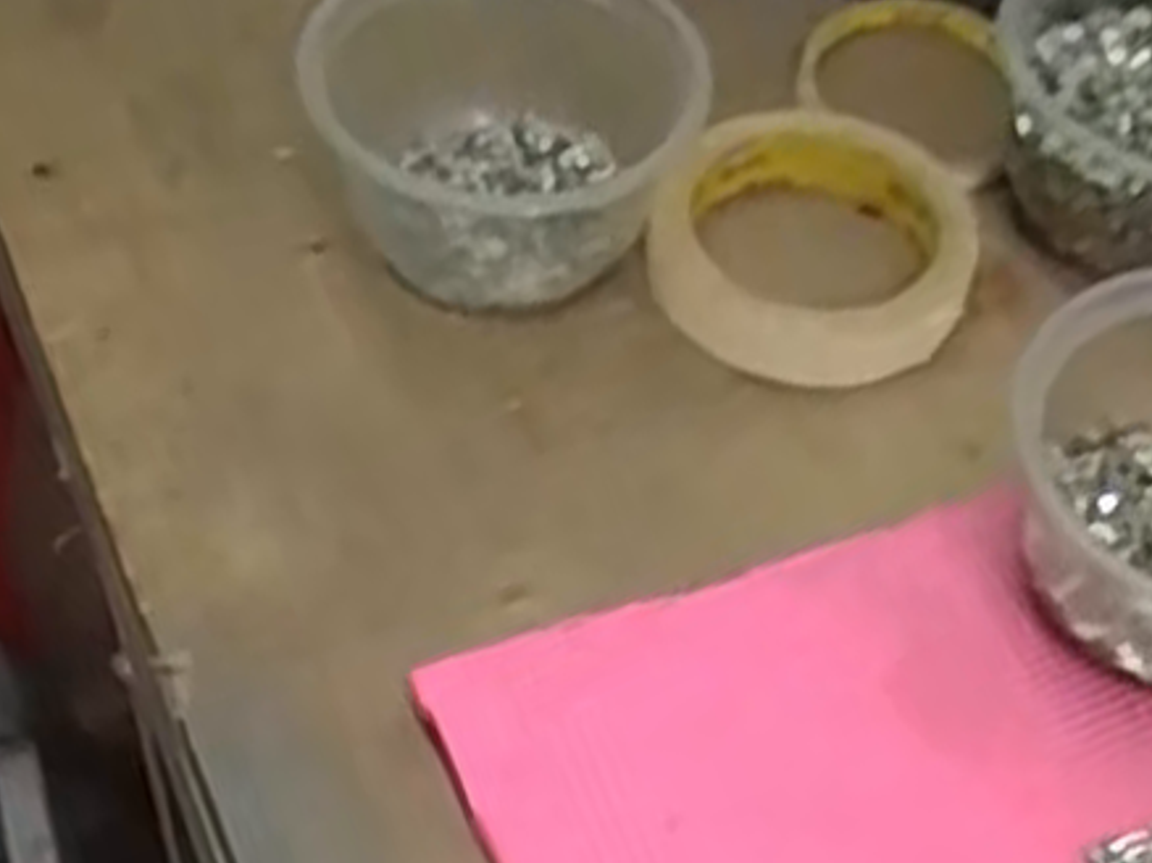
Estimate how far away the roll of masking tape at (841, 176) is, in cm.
58.2
